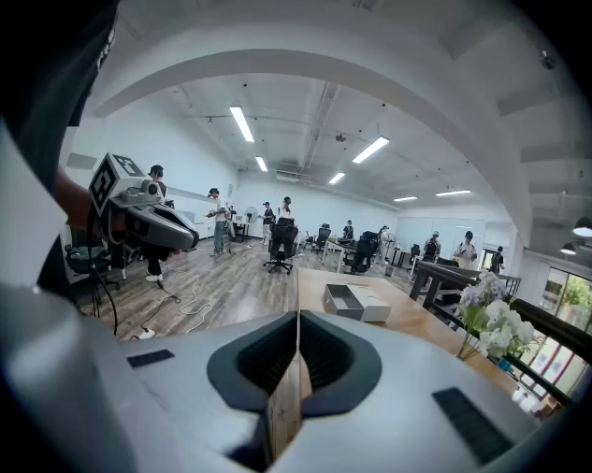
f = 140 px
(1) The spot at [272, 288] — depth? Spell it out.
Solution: Seven feet
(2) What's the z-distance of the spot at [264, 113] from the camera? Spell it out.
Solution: Eight feet
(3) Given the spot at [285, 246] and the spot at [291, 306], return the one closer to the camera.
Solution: The spot at [291, 306]
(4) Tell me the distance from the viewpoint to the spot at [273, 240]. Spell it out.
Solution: Nine feet
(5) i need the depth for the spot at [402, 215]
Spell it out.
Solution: Nineteen feet
